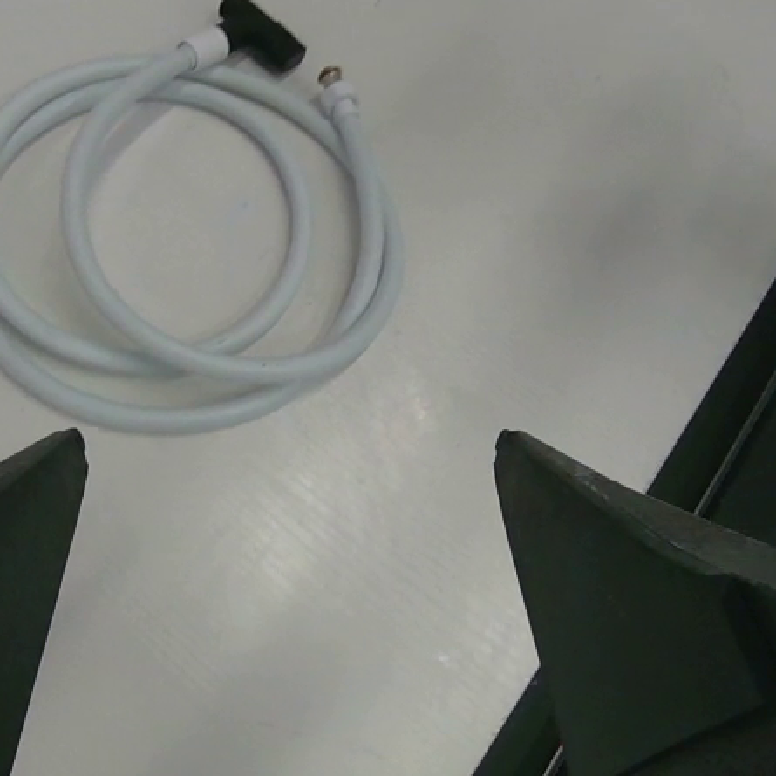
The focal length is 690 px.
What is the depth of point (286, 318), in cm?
41.2
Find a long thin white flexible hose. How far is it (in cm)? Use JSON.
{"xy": [102, 88], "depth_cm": 44.3}
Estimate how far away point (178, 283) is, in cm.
40.9
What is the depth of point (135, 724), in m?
0.327
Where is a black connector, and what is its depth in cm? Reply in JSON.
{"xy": [251, 34], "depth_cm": 45.5}
